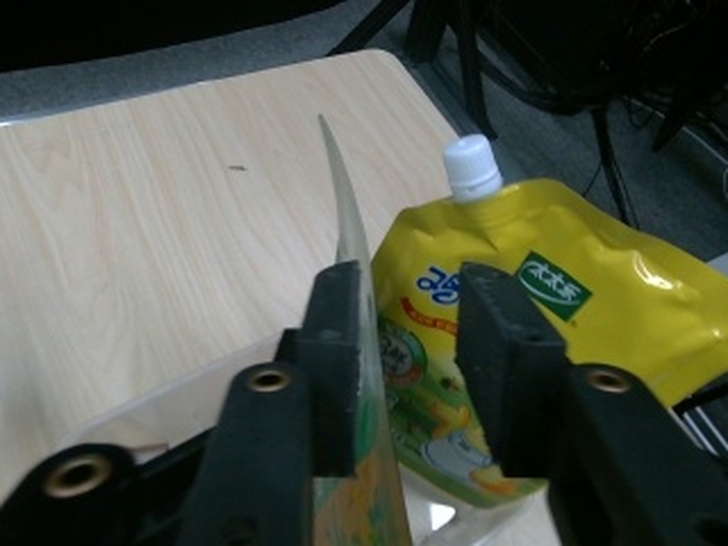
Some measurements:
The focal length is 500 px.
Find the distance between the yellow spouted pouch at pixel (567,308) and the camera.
8.4 in.

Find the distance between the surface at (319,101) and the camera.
19.2 in.

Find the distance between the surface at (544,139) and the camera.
58.3 in.

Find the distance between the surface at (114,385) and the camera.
12.7 in.

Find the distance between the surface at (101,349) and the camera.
13.1 in.

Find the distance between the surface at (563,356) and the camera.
3.0 in.

